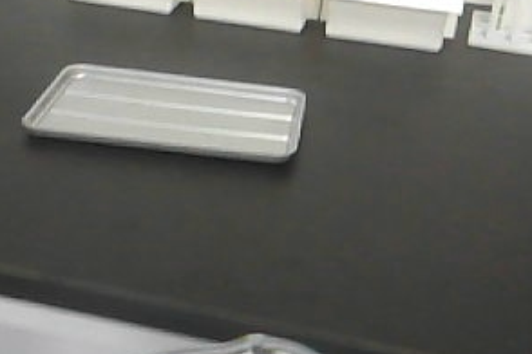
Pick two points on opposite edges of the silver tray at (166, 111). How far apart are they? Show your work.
Actual span ≈ 23.7 cm
Edges: (39, 97), (298, 127)
Span in pixels = sqrt((298 - 39)^2 + (127 - 97)^2) = 261 px
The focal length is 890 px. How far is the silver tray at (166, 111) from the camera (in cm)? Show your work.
Distance = focal length * actual span / span in pixels = 890 * 23.7 / 261 = 80.8 cm
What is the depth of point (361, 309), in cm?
58.4
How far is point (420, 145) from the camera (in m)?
0.798
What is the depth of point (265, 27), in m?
1.046
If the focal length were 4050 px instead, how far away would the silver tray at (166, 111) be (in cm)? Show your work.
Distance = focal length * actual span / span in pixels = 4050 * 23.7 / 261 = 367.8 cm
